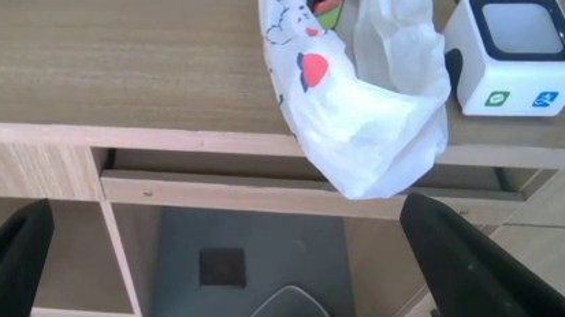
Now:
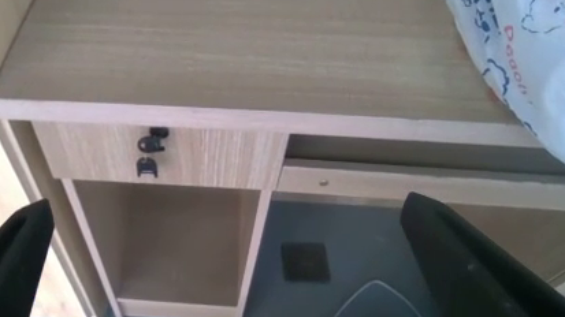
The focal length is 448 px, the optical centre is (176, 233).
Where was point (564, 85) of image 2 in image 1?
[298, 97]
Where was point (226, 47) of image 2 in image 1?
[30, 59]
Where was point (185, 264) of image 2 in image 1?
[89, 271]
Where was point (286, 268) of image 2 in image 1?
[202, 273]
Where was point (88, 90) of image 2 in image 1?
out of view
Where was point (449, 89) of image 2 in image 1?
[242, 99]
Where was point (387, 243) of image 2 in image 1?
[305, 249]
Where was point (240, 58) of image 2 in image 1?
[40, 70]
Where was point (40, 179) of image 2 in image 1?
out of view
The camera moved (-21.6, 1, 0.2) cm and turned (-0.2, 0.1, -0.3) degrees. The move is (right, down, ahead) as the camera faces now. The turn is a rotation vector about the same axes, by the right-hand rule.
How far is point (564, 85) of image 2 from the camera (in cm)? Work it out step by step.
In image 1: (298, 97)
Lens distortion: too large to triangulate
Estimated depth ≈ 35.3 cm
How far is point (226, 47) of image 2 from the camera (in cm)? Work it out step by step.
In image 1: (30, 59)
Lens distortion: small
Corrected for the turn = (30, 59) rotated by (0.2, -0.1, 0.3) degrees = (30, 56)
Shift in x = 30 - 226 = -196 px
Pixels from centre = 30 - 176 = -146 px
Depth = (focal length × move right - pixels from centre × move ahead) / shift = (448 × (-21.6) - (-146) × 0.2) / (-196) = (-9676.8 - (-29.2)) / (-196) = -9647.6 / (-196) = 49.2 cm
